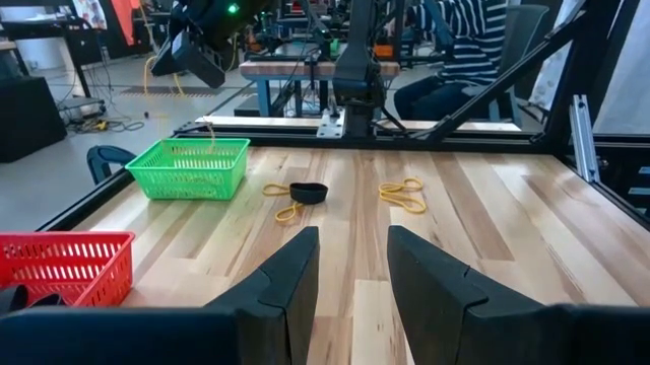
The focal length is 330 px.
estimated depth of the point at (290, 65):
63 inches
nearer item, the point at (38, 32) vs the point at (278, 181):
the point at (278, 181)
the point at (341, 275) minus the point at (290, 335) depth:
11 inches
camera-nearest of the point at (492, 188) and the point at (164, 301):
the point at (164, 301)
